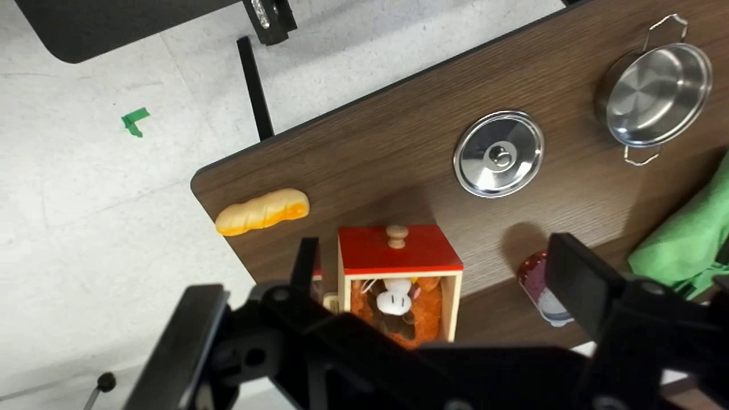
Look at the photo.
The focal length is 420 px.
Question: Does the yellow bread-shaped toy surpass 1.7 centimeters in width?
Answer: yes

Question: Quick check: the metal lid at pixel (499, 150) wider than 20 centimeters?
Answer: no

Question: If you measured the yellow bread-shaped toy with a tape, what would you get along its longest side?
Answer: 10.1 centimeters

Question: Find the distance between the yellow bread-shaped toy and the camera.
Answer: 43.8 centimeters

